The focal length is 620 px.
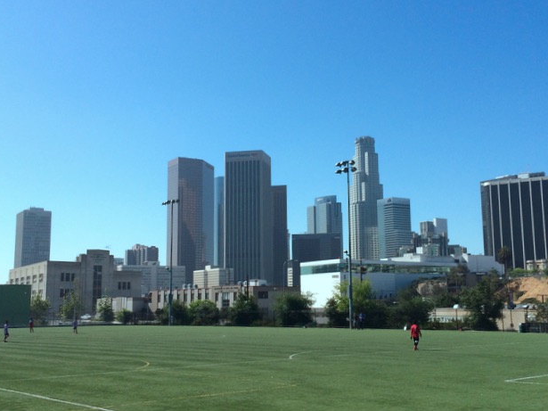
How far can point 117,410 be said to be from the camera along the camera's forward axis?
49.2ft

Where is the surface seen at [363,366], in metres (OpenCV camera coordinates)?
(3.61, 6.48, 24.82)

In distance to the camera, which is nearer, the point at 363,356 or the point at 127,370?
the point at 127,370

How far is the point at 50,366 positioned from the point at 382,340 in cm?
2548

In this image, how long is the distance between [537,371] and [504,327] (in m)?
50.4

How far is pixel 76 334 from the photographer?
203 feet

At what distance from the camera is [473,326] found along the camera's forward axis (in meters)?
68.0

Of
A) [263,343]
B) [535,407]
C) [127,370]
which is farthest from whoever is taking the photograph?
[263,343]

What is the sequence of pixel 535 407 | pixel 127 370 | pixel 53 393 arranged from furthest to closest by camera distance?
pixel 127 370 > pixel 53 393 > pixel 535 407

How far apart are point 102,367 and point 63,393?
773cm

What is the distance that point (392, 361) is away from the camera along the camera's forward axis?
2709 centimetres

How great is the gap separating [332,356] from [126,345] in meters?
16.5

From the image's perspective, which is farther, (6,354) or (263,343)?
(263,343)

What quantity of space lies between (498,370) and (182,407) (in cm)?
1321

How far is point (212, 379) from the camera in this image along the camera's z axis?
21.1 meters

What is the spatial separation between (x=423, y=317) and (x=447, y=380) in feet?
180

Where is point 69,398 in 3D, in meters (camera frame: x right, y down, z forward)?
(-5.65, 5.31, 17.19)

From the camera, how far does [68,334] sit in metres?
62.4

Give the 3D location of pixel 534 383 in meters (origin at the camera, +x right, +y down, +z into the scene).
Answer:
(8.04, 5.51, 19.01)

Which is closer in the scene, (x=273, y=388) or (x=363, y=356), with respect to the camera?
(x=273, y=388)

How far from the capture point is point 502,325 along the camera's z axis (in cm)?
6970

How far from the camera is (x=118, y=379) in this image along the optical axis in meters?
21.3

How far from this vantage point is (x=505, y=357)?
29.1m
